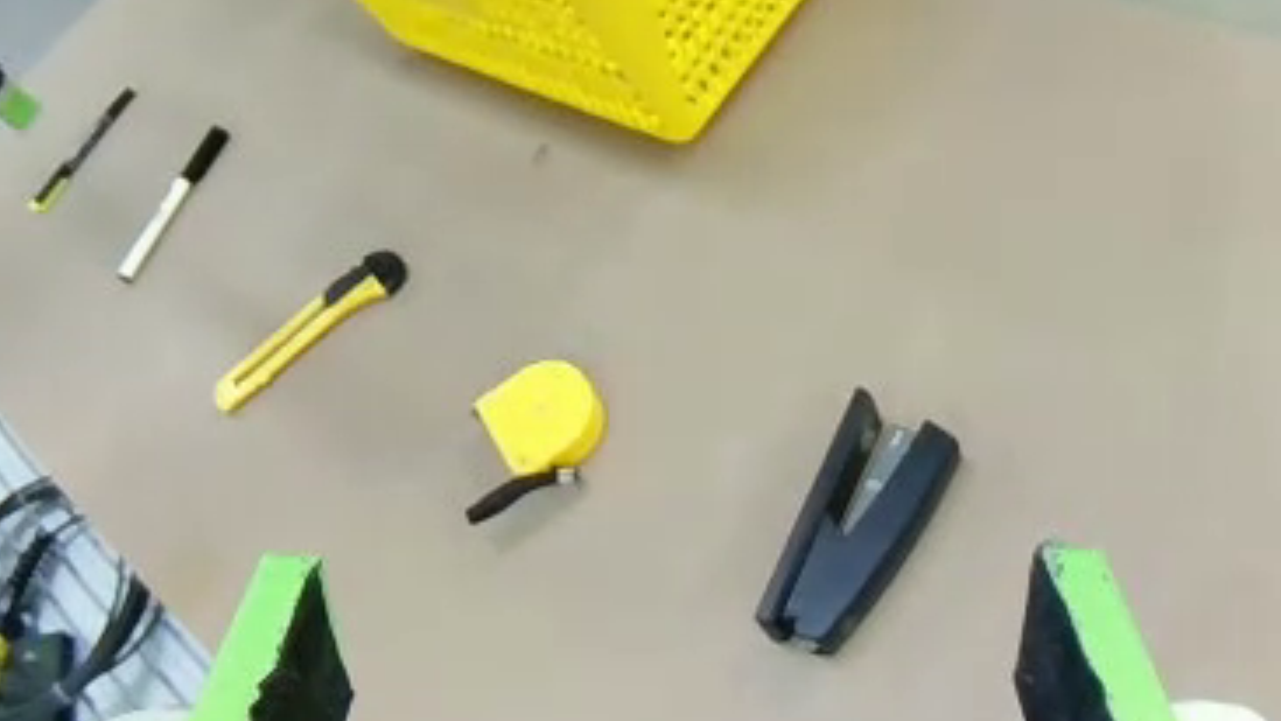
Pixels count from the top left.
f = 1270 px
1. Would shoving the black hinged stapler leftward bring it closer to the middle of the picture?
Yes
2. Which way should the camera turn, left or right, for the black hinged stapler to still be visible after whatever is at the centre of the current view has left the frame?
Right
